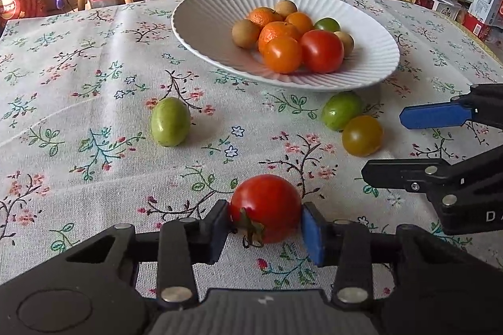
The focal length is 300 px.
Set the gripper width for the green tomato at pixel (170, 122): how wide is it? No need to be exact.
~27 mm

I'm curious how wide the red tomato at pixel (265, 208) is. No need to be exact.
~34 mm

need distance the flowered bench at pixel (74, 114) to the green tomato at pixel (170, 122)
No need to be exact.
~90 mm

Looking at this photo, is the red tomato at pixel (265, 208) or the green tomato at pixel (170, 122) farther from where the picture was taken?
the green tomato

